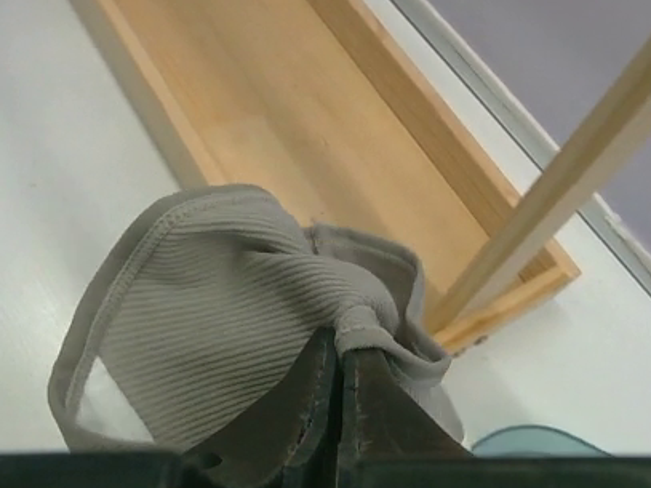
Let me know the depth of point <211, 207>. About 6.4 inches.
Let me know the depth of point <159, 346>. About 6.2 inches.
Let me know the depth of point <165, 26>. About 23.7 inches.
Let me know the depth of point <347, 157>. About 22.5 inches.
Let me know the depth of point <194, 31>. About 24.0 inches.
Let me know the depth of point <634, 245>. About 24.2 inches.
